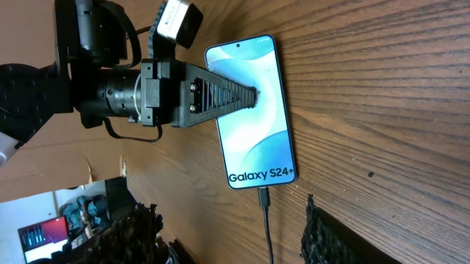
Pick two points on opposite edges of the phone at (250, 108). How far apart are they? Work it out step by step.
True size ~ 15.6 cm
Edges: (238, 40), (264, 185)
Size in pixels = sqrt((264 - 238)**2 + (185 - 40)**2) = 147 px
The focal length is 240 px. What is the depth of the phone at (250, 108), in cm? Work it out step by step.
Depth = focal length * true size / size in pixels = 240 * 15.6 / 147 = 25.5 cm
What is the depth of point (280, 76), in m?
0.255
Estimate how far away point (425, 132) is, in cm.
16.5
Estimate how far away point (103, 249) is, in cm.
6.0
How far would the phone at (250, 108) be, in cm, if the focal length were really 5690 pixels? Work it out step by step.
Depth = focal length * true size / size in pixels = 5690 * 15.6 / 147 = 603.8 cm
